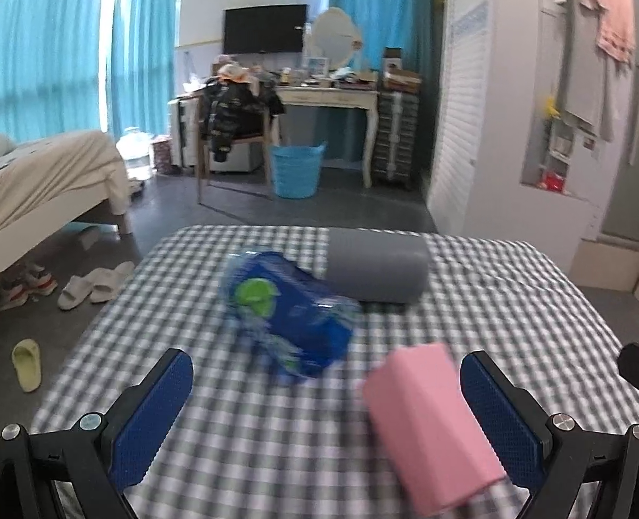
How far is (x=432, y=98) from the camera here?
7.062 ft

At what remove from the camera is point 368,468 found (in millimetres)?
175

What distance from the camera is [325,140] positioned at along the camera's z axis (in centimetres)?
259.7

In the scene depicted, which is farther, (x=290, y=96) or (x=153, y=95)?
(x=153, y=95)

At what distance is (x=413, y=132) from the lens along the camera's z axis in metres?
2.098

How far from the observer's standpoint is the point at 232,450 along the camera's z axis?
183 millimetres

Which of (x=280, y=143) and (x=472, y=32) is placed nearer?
(x=472, y=32)

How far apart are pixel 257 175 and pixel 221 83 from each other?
1.034 meters

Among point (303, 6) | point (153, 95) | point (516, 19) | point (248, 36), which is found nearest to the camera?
point (516, 19)

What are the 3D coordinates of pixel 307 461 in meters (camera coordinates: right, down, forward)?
(-0.008, 0.128, 0.180)

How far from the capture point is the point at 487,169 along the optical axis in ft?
3.532

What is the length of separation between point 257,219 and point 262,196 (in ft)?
1.204

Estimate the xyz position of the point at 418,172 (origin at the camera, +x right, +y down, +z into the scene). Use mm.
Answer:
(755, -666, 2352)

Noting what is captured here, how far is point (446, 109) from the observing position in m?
1.663

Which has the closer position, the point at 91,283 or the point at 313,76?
the point at 91,283

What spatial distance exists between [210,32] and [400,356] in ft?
10.376

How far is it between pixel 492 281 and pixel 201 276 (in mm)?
349

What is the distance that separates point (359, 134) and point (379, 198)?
0.679 m

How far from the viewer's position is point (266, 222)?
1.768 metres

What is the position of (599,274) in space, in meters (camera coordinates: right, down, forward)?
(1.406, 0.073, 1.200)

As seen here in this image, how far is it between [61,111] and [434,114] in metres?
3.377

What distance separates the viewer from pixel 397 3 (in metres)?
1.972

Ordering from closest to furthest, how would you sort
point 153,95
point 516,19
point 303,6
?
point 516,19 < point 303,6 < point 153,95
